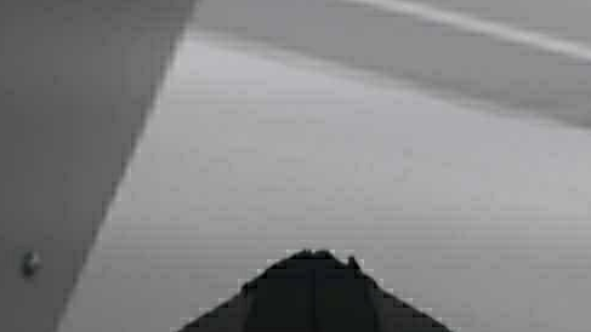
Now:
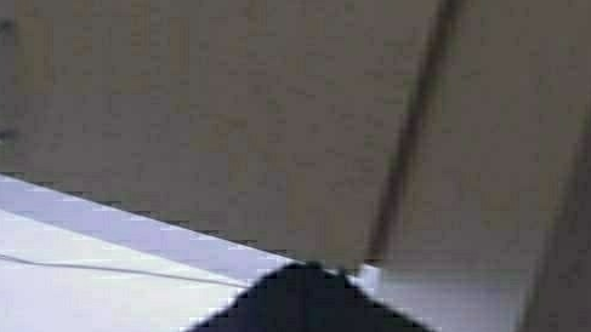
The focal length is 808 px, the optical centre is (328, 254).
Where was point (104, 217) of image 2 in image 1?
out of view
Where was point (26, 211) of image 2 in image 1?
out of view
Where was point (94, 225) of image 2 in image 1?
out of view
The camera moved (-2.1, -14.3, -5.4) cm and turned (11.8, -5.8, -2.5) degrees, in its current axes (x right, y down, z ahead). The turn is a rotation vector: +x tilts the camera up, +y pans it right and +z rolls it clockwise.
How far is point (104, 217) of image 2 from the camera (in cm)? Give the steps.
In image 1: out of view, so can't triangulate
Depth ≈ 100.2 cm
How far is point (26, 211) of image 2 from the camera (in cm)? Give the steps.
In image 1: out of view, so can't triangulate
Depth ≈ 103.0 cm
